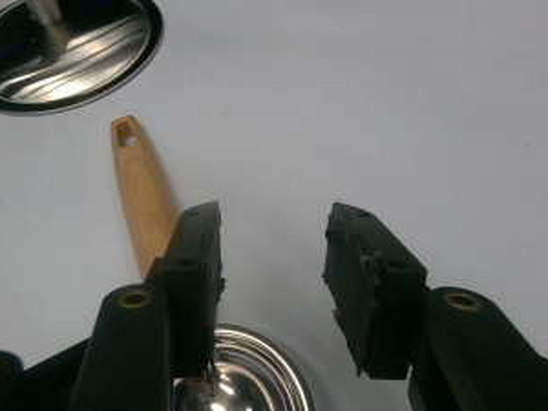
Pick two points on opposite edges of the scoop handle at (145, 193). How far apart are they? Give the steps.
Actual size: about 2.5 cm
Edges: (120, 200), (170, 187)
Size in pixels = sqrt((170 - 120)^2 + (200 - 187)^2) = 52 px
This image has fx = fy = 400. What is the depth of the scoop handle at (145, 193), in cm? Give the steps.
Depth = focal length * actual size / size in pixels = 400 * 2.5 / 52 = 19.2 cm
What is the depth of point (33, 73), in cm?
26.3
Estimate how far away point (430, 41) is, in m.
0.255
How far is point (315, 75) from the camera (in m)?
0.247
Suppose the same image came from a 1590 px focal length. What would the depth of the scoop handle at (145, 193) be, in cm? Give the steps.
Depth = focal length * actual size / size in pixels = 1590 * 2.5 / 52 = 76.4 cm
